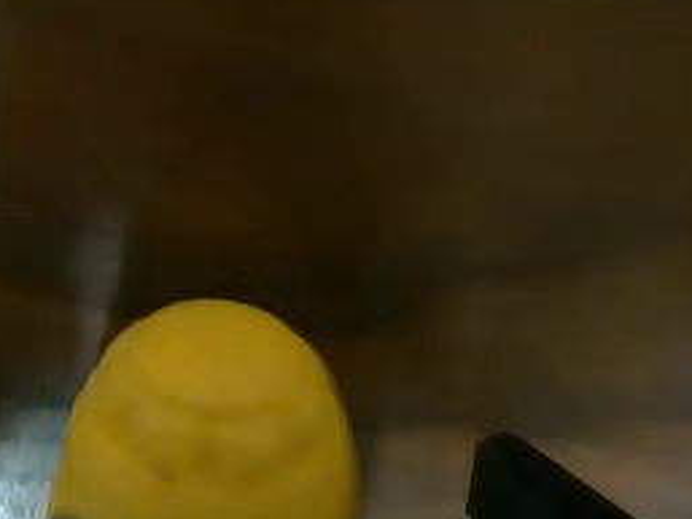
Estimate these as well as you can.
Q: Range to pixel column 173, row 205?
A: 9.0 cm B: 5.8 cm
A: A
Q: How far is pixel column 682, row 415 from me, looking through this camera?
A: 4.8 cm B: 7.4 cm C: 11.3 cm D: 17.4 cm
A: C
Q: What's the camera's distance to pixel column 262, row 270?
A: 6.4 cm B: 14.0 cm C: 9.5 cm D: 4.4 cm
A: C
Q: Can you measure pixel column 410, row 305 to pixel column 173, row 205 in centimetres?
A: 2.9 cm.
Q: the camera and pixel column 410, row 305 less than 4.9 cm apart?
A: Yes B: No
A: B
Q: Give me the depth of pixel column 362, row 453.
A: 10.8 cm B: 5.2 cm
A: A
